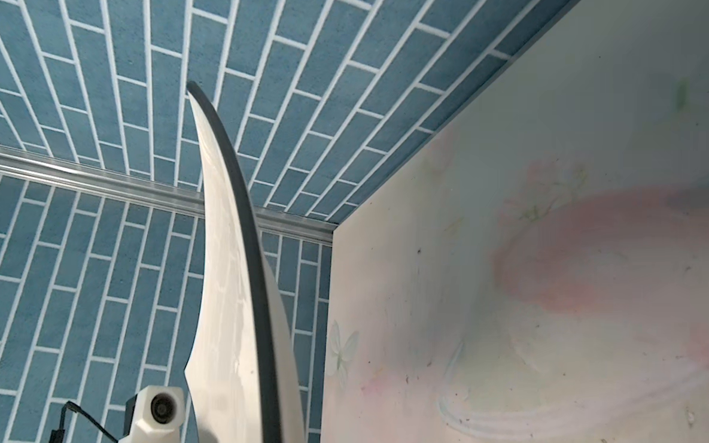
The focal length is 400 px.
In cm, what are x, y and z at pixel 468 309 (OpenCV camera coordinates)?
(10.1, 7.8, 39.6)

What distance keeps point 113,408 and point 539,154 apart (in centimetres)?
63.2

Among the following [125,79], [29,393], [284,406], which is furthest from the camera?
[29,393]

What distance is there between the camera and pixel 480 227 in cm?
40.6

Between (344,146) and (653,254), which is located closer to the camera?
(653,254)

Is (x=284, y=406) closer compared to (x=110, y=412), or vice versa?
(x=284, y=406)

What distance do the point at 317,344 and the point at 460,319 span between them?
39.0 centimetres

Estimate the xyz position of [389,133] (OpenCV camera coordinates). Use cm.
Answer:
(4.0, -10.5, 56.1)

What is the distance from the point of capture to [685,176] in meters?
0.27

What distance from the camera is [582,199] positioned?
32.0 cm

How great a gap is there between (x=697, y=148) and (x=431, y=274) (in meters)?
0.24

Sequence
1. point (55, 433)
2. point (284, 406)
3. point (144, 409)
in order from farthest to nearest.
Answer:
1. point (55, 433)
2. point (144, 409)
3. point (284, 406)

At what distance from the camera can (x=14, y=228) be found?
57.2 centimetres

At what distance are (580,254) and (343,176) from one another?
1.286 ft

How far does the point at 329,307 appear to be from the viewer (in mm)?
703

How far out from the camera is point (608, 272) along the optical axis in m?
0.29

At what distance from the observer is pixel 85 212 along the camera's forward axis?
63.0 cm

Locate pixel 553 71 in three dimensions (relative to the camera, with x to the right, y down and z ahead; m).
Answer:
(0.153, -0.110, 0.372)

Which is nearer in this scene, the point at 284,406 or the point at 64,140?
the point at 284,406

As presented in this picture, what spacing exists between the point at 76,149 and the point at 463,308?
61.2cm

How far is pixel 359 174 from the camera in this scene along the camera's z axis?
0.65 metres

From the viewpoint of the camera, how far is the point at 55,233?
0.60 m

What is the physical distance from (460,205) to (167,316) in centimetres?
49.0
